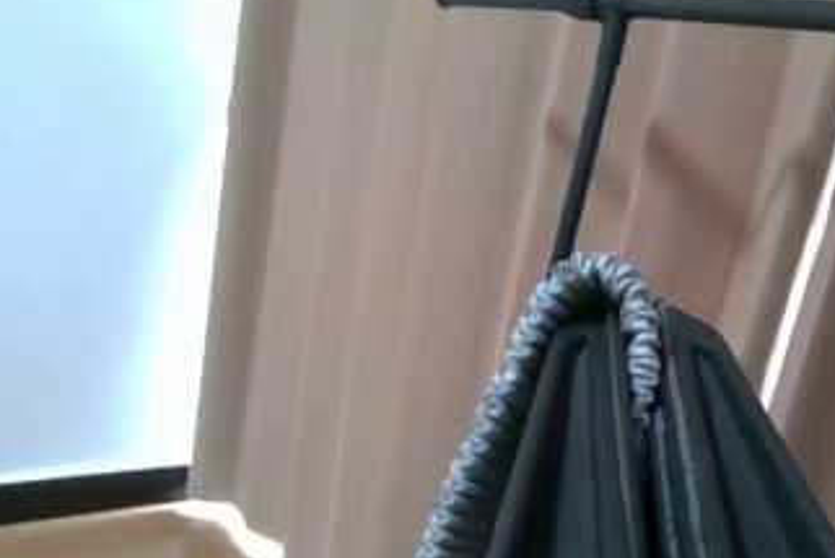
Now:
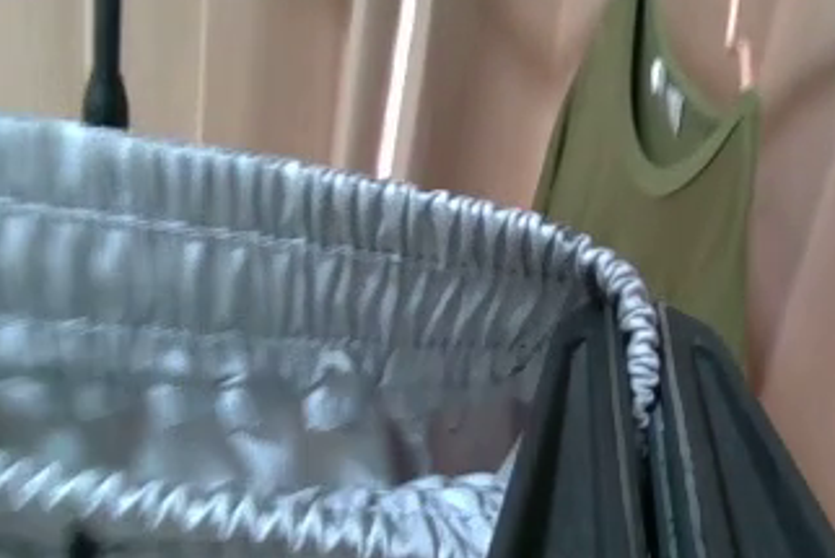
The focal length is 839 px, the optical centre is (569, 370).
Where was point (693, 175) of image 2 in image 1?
out of view
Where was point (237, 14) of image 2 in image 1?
[651, 239]
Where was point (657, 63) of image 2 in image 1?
out of view
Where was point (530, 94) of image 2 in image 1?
out of view
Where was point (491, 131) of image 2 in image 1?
out of view
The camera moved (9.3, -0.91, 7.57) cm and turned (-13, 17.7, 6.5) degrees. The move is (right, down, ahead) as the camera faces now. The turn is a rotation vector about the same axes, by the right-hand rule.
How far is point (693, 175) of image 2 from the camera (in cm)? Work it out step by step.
In image 1: out of view, so can't triangulate
Depth ≈ 30.7 cm
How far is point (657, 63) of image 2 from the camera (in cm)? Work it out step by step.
In image 1: out of view, so can't triangulate
Depth ≈ 40.9 cm
